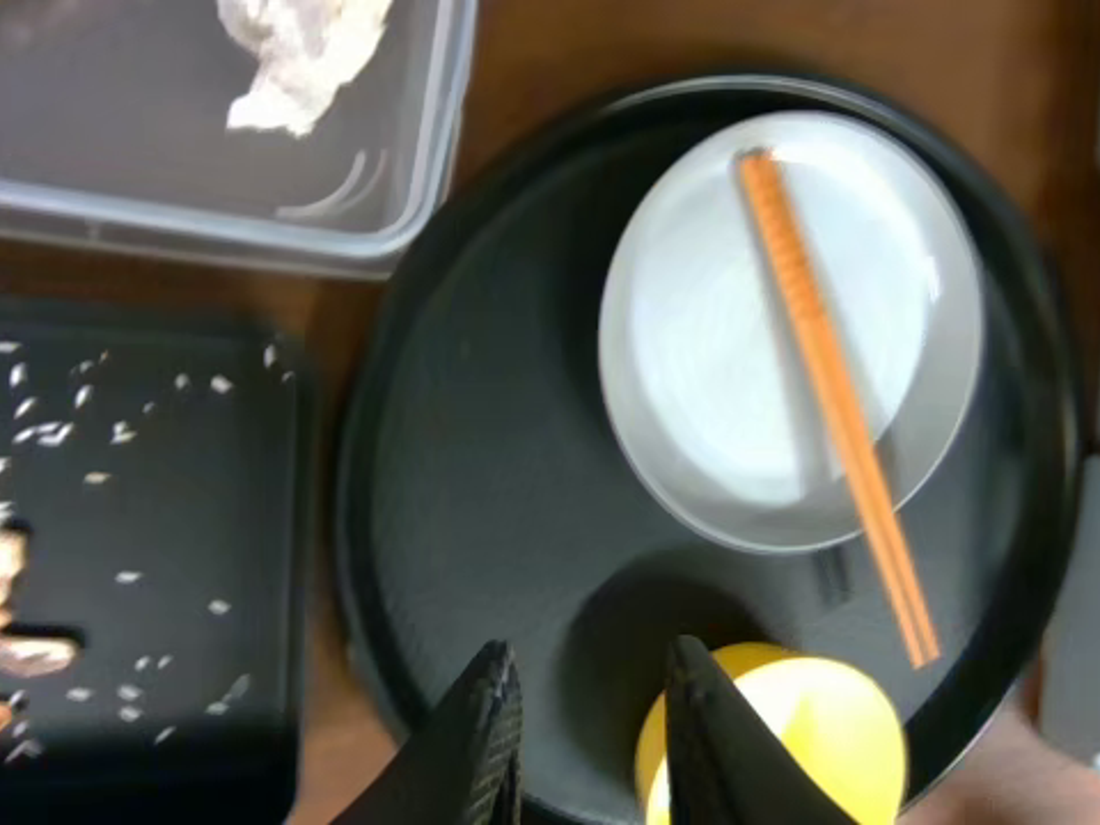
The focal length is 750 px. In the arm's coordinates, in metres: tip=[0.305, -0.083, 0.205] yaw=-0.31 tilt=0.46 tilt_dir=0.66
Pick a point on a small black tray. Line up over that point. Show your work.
Small black tray: at (509, 539)
Spot straight below the gripper: (452, 454)
Offset right in the picture ≈ 0.025 m
Offset up in the picture ≈ -0.037 m
Picture right, in the arm's axes = (cos(yaw), sin(yaw)) = (cos(-0.31), sin(-0.31)) = (0.952, -0.305)
Picture up, in the arm's axes = (-sin(yaw), cos(yaw)) = (0.305, 0.952)
Move = offset right × picture right + offset up × picture up = 0.025 × (0.952, -0.305) + (-0.037) × (0.305, 0.952) = (0.013, -0.043) m
Target = tip + move = (0.305, -0.083) + (0.013, -0.043) = (0.318, -0.126) m
Distance to move = √(0.013² + (-0.043)²) = 0.045 m
Lined up to begin with (within 0.02 m)? 0.045 ≥ 0.02, so no
